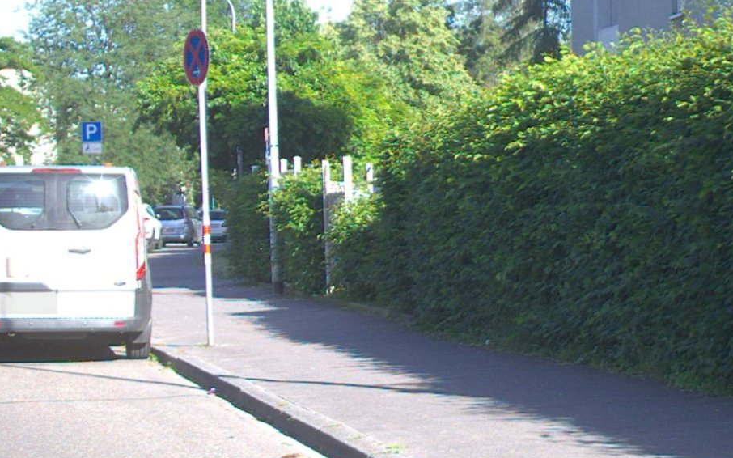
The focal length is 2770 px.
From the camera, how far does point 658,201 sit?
2070 cm

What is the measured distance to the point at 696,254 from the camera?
776 inches

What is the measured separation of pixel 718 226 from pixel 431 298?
13.2 meters

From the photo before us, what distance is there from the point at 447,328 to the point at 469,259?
129cm

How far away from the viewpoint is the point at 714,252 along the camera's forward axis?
1929 cm

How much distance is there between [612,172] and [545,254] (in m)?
2.12

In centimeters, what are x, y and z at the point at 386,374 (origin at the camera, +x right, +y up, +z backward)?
(16, -116, -2215)

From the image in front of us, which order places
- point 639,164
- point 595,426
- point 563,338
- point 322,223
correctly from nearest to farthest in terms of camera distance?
point 595,426, point 639,164, point 563,338, point 322,223

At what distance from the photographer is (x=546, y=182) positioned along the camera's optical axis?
2424 centimetres

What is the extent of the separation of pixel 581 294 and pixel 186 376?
361 centimetres

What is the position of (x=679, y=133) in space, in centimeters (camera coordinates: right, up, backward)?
(225, 68, -1983)

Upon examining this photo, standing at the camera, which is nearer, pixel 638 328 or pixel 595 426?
pixel 595 426

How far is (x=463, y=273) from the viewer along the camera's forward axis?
28.4m

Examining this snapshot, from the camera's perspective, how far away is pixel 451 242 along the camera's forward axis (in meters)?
28.8

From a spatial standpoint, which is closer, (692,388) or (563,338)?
(692,388)

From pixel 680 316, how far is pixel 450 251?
864cm

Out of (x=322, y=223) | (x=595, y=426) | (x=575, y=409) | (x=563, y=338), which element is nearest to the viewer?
(x=595, y=426)

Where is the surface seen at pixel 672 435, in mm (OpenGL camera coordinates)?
(1741, -1171, -15729)

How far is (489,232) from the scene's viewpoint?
1037 inches

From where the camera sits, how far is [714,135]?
19270 mm

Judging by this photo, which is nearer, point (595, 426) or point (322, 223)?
point (595, 426)

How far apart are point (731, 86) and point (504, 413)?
120 inches

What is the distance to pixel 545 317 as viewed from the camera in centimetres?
2475
